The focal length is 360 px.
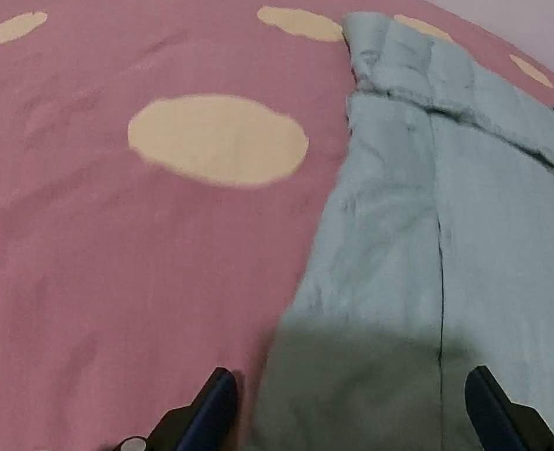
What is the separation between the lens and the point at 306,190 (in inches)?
7.28

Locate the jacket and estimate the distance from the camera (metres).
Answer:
[498, 265], 0.173 metres

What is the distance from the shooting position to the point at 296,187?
0.608 ft

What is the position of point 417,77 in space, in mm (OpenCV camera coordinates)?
(116, -135, 282)

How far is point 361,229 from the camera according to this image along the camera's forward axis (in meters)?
0.168

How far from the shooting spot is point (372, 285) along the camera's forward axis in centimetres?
14.8

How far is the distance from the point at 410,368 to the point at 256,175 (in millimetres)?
120

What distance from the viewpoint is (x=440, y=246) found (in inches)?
6.79

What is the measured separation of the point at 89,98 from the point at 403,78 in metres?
0.241

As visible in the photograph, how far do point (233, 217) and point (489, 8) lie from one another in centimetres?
78.0

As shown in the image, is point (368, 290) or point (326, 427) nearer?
point (326, 427)

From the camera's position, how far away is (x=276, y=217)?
0.557 feet

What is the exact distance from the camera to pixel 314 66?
11.59 inches

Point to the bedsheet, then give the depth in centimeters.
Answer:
[77,254], 13.9 centimeters

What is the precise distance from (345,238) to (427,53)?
0.279 meters

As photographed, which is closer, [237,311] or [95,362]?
[95,362]

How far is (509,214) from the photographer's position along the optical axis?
7.89 inches

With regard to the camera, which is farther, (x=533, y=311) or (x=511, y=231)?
(x=511, y=231)

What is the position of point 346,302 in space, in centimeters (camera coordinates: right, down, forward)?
(2.8, 3.1, 14.1)
